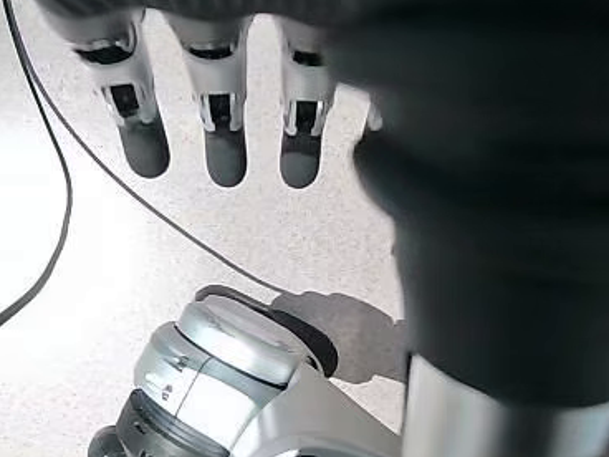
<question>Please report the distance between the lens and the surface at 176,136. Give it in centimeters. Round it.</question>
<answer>67 centimetres</answer>
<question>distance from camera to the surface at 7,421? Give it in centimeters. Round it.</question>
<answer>57 centimetres</answer>
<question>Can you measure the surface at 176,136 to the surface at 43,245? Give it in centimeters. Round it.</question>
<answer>21 centimetres</answer>
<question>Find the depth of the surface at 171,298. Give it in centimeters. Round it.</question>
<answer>62 centimetres</answer>
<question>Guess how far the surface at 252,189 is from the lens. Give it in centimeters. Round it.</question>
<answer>68 centimetres</answer>
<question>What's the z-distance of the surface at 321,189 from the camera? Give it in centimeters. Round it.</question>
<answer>69 centimetres</answer>
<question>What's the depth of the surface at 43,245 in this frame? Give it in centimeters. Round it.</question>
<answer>60 centimetres</answer>
